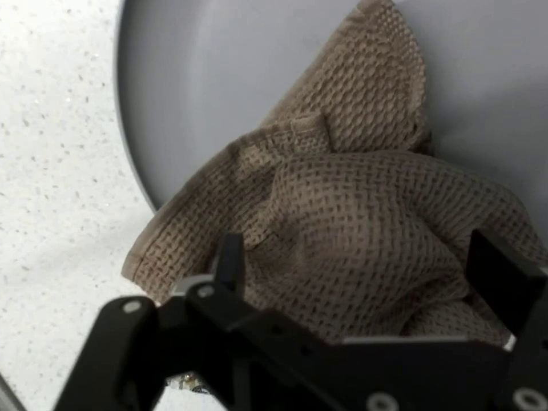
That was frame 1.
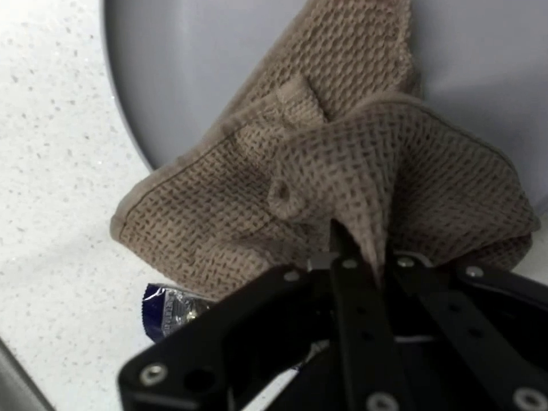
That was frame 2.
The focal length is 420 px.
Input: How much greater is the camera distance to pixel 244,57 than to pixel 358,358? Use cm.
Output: It's 13.7 centimetres farther away.
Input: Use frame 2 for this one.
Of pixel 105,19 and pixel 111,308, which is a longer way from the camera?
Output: Looks like pixel 111,308.
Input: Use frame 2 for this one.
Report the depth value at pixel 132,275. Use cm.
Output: Approximately 27.1 centimetres.
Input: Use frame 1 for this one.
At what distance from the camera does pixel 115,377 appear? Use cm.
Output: 8.3 centimetres, roughly.
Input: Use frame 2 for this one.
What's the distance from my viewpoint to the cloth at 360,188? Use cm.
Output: Estimated at 13.9 centimetres.
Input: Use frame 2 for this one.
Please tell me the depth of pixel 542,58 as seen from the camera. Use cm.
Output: Roughly 21.4 centimetres from the viewpoint.
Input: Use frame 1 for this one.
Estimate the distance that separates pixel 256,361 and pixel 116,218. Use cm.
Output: Approximately 18.1 centimetres.
